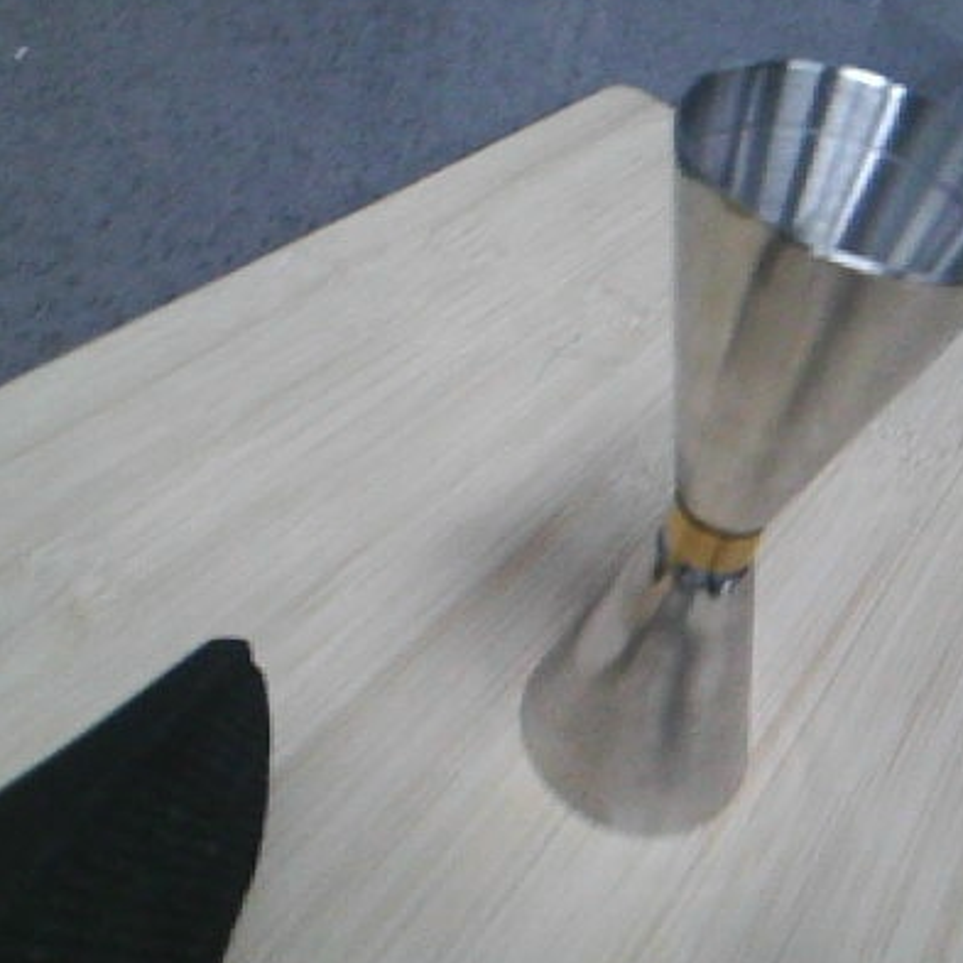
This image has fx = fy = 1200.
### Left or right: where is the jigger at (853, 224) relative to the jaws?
right

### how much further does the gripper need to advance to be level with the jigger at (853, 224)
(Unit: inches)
2.6 inches

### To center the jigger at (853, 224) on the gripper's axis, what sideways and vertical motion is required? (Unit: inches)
right by 1.1 inches, up by 1.4 inches

